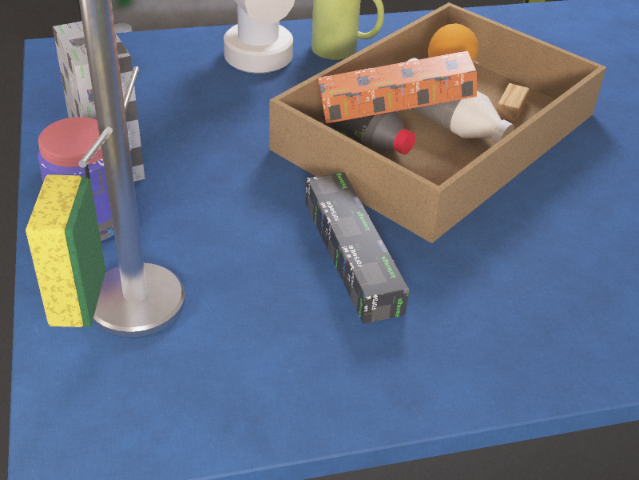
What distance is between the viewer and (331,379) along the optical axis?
2.798 feet

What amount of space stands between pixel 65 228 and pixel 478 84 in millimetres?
780

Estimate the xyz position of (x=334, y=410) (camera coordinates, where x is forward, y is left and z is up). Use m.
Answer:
(0.825, -0.014, -0.159)

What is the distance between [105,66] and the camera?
0.720m

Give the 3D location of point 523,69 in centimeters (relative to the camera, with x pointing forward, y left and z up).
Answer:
(126.2, -29.3, 24.5)

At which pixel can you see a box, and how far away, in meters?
(356,249), 0.937 meters

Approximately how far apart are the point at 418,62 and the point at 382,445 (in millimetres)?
507

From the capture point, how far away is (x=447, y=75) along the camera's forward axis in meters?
1.068

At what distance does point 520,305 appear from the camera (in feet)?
3.083

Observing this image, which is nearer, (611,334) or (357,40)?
(611,334)

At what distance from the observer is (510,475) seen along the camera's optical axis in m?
1.752

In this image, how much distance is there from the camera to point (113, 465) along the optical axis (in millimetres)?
770

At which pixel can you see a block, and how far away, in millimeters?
(512,102), 1197 millimeters

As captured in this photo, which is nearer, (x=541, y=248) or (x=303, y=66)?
(x=541, y=248)

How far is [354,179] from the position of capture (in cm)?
104.9

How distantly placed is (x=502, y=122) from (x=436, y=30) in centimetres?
25.3

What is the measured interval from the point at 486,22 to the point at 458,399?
2.100 feet

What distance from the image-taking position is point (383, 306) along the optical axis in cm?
90.1

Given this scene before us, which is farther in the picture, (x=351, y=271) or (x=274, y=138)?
(x=274, y=138)

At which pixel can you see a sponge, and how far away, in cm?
(67, 250), 66.1 cm
